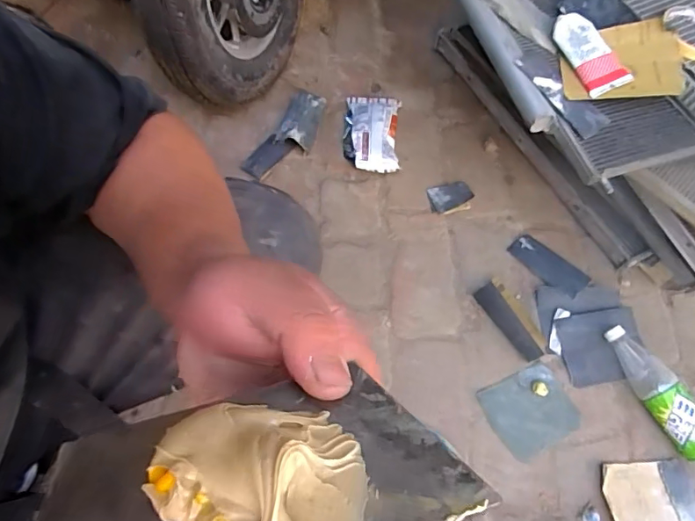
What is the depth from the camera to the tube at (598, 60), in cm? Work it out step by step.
Edges: (564, 13), (613, 89)
Physical span across the line of sight: about 11.8 cm
Apparent span = sqrt((613 - 564)^2 + (89 - 13)^2) = 90 px
Focal length: about 500 px
Distance = focal length * physical span / apparent span = 500 * 11.8 / 90 = 65.6 cm
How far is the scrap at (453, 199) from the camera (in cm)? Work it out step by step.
Edges: (429, 202), (472, 191)
Physical span across the line of sight: about 8.4 cm
Apparent span = sqrt((472 - 429)^2 + (202 - 191)^2) = 44 px
Distance = focal length * physical span / apparent span = 500 * 8.4 / 44 = 95.5 cm
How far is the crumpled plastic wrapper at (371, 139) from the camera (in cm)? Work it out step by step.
Edges: (371, 96), (371, 172)
Physical span across the line of sight: about 14.9 cm
Apparent span = 172 - 96 = 76 px
Distance = focal length * physical span / apparent span = 500 * 14.9 / 76 = 98.0 cm
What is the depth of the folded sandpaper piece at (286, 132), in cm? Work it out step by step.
Edges: (320, 96), (258, 180)
Physical span across the line of sight: about 20.5 cm
Apparent span = sqrt((320 - 258)^2 + (180 - 96)^2) = 104 px
Distance = focal length * physical span / apparent span = 500 * 20.5 / 104 = 98.6 cm
